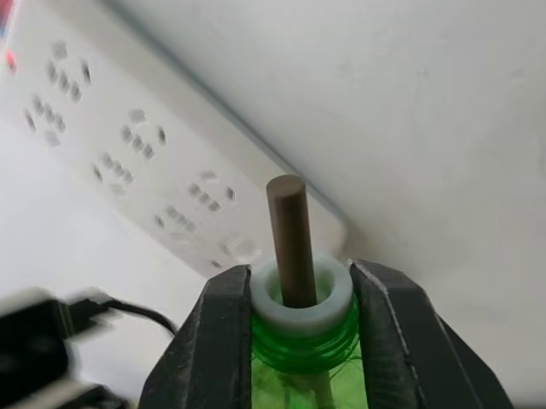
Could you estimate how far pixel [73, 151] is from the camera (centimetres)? 24.2 cm
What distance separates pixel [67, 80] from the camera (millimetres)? 213 mm
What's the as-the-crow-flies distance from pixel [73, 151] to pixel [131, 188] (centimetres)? 3.6 cm
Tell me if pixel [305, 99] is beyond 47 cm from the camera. no
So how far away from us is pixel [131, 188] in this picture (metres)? 0.247 m
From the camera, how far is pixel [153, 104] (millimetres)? 207 mm
